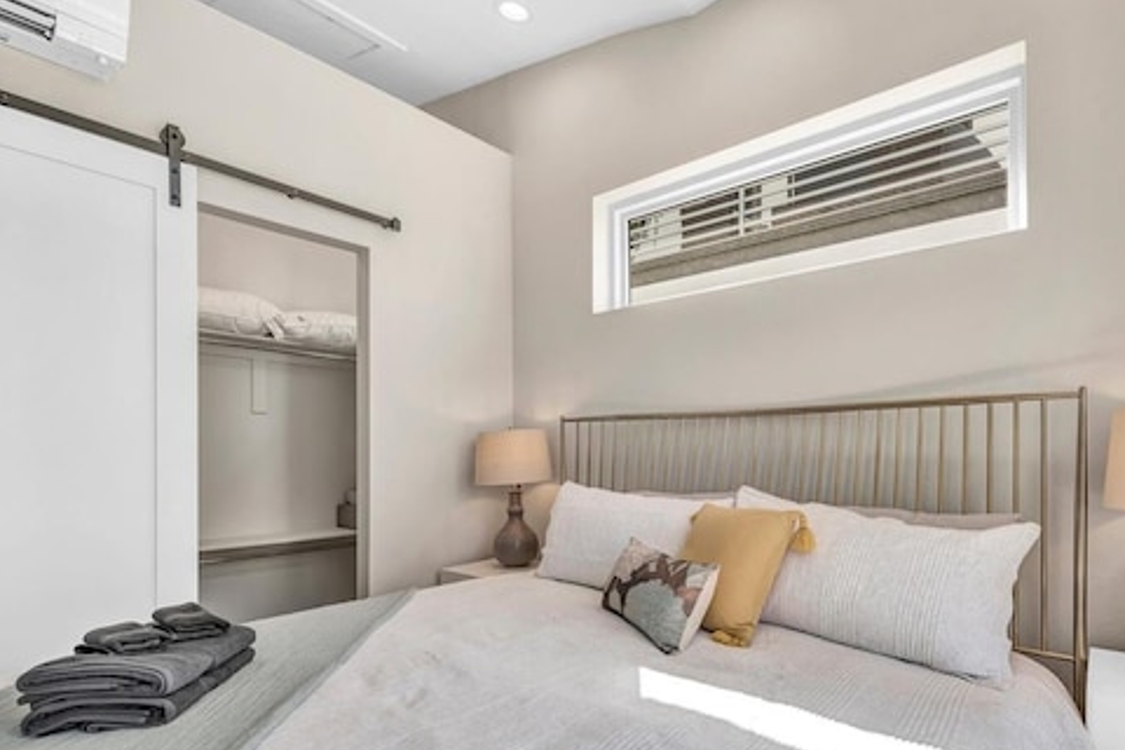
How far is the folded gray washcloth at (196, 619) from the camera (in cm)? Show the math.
Endpoints: (153, 627), (226, 619)
Real span ~ 17.0 cm
Apparent span = sqrt((226 - 153)**2 + (627 - 619)**2) = 73 px
Focal length ~ 620 px
Depth = focal length * real span / apparent span = 620 * 17.0 / 73 = 144.4 cm
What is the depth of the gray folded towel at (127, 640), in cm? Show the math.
Endpoints: (82, 638), (170, 637)
Real span ~ 18.9 cm
Apparent span = sqrt((170 - 82)**2 + (638 - 637)**2) = 88 px
Depth = focal length * real span / apparent span = 620 * 18.9 / 88 = 133.2 cm
